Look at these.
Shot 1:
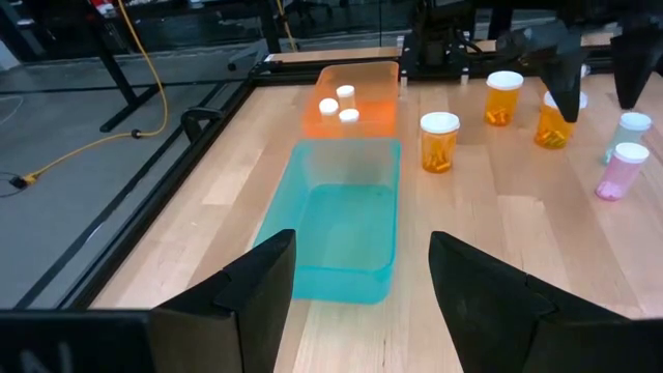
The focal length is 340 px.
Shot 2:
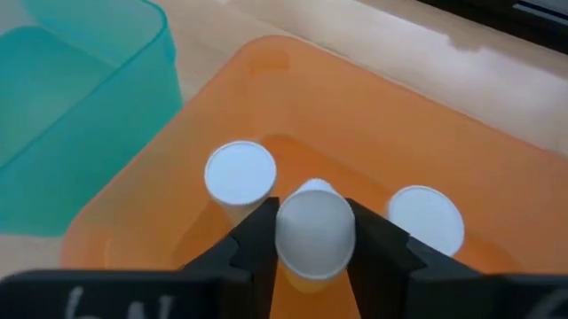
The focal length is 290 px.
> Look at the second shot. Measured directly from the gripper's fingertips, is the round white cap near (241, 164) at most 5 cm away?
Yes.
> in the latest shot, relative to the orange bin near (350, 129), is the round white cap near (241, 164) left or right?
Left.
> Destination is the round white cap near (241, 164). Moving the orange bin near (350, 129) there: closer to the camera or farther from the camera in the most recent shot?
Closer.
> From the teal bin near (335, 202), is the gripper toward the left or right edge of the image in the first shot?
Right.
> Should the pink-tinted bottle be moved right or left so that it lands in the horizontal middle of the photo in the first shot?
Left.
